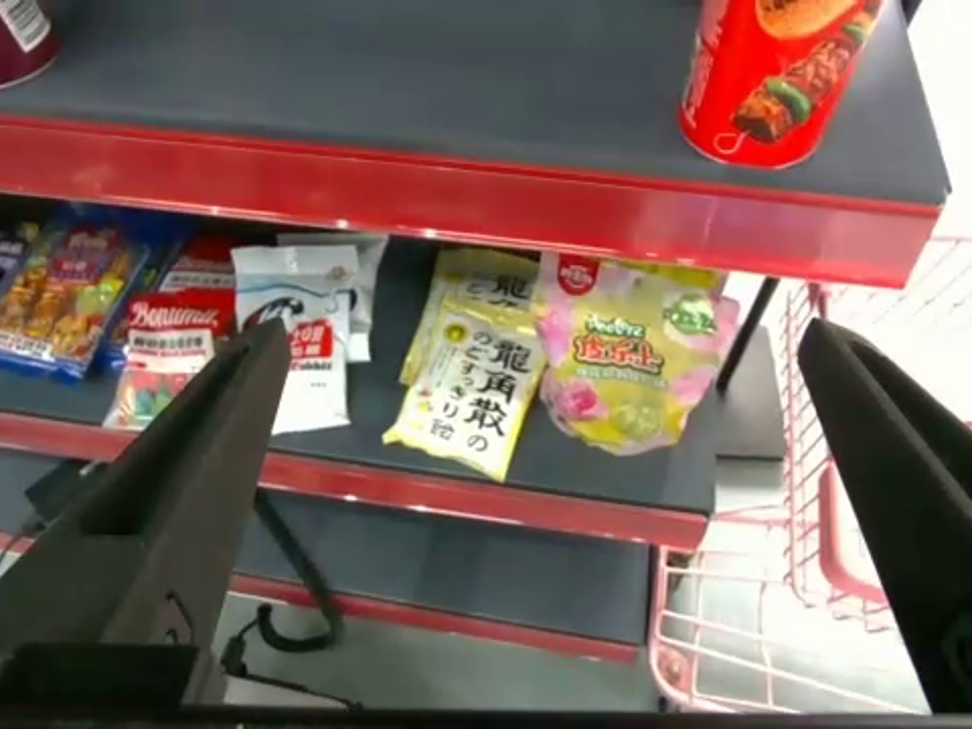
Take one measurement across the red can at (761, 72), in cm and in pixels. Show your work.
Real span ~ 5.9 cm
Endpoints: (694, 57), (842, 90)
Span in pixels = sqrt((842 - 694)**2 + (90 - 57)**2) = 152 px
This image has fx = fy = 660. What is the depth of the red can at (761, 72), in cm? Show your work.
Depth = focal length * real span / span in pixels = 660 * 5.9 / 152 = 25.6 cm
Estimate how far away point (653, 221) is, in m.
0.309
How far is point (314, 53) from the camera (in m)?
0.355
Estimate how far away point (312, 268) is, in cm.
74.7
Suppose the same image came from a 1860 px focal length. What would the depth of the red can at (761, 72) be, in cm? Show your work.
Depth = focal length * real span / span in pixels = 1860 * 5.9 / 152 = 72.2 cm
